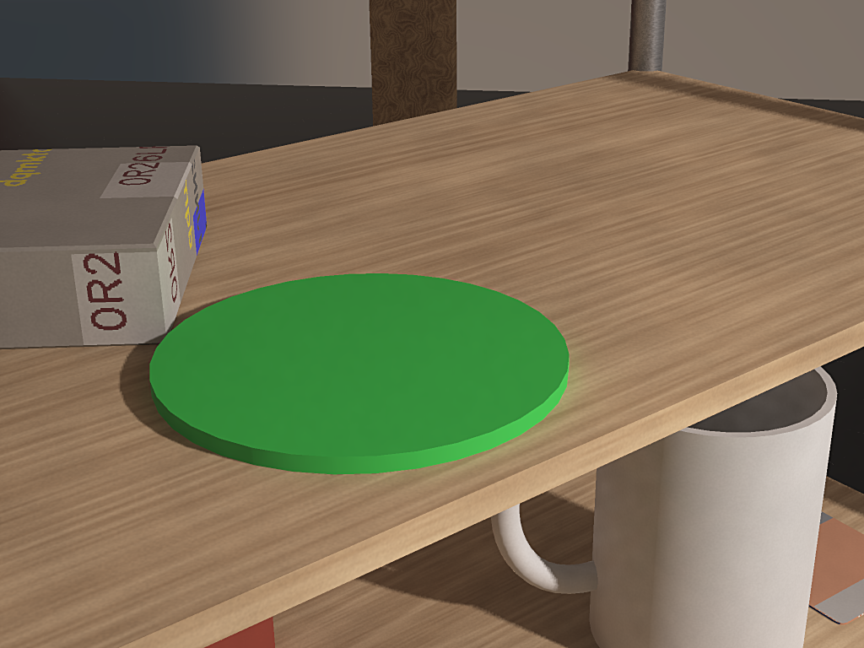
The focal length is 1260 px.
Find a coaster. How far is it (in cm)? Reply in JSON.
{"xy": [359, 373], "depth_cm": 28.3}
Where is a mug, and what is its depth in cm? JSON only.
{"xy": [704, 529], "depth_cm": 39.5}
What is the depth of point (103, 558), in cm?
22.5
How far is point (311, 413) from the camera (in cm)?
26.5
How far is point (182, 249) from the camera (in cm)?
33.4
